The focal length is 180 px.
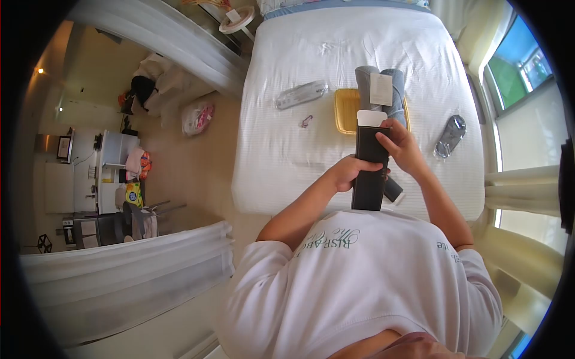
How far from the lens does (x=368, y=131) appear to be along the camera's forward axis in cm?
34.4

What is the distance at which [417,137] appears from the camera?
27.11 inches

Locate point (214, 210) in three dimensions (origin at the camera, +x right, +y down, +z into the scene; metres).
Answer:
(-0.836, 0.257, 1.867)

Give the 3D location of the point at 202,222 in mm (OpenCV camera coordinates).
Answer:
(-1035, 417, 1927)

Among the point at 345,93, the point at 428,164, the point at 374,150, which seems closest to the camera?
the point at 374,150

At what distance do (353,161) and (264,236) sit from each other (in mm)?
250

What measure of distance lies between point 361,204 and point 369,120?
7.38 inches

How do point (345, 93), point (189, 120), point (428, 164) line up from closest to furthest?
point (428, 164)
point (345, 93)
point (189, 120)

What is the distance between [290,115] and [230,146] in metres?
1.084

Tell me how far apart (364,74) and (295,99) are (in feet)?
1.296

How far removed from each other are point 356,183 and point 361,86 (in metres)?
0.531

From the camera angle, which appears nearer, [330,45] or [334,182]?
[334,182]

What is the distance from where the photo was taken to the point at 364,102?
68.7 centimetres

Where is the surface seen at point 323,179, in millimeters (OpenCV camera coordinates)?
(66, -14, 388)

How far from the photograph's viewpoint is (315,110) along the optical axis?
86.9 centimetres

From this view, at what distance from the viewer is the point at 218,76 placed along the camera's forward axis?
3.860 feet

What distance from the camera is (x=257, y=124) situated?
0.964 metres

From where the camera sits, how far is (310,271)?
8.00 inches

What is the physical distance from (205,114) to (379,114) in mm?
1951

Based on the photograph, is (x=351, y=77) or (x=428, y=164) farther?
(x=351, y=77)

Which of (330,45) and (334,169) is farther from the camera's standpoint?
(330,45)

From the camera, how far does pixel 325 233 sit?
248mm

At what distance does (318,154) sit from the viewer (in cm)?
86.7
